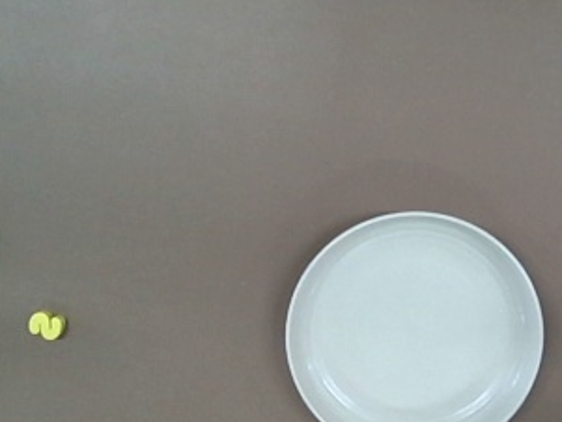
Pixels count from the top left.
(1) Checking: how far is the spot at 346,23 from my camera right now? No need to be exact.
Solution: 55 centimetres
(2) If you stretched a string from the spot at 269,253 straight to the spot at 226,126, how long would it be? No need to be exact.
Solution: 10 centimetres
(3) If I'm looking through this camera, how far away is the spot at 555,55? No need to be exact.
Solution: 53 centimetres
